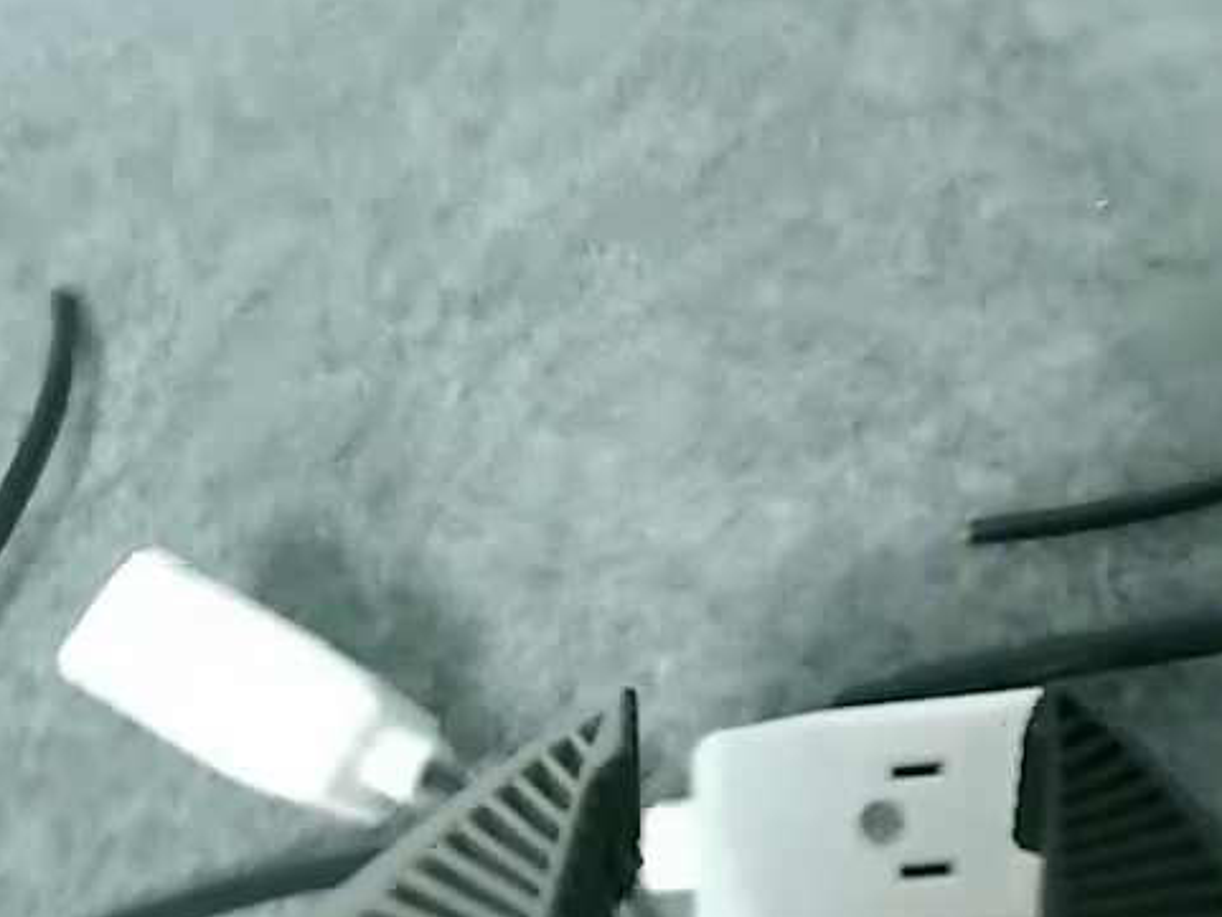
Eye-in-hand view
Would you say the small white block @ <235, 684> is narrower than 5 centimeters? Answer in JSON.
Answer: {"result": true}
If the white face-up socket were slid to the small white block @ <235, 684>, which way would it move in the image, down or up? Answer in JSON.
Answer: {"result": "up"}
Which way must the small white block @ <235, 684> move to reach the white face-up socket, left or right? Answer in JSON.
Answer: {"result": "right"}
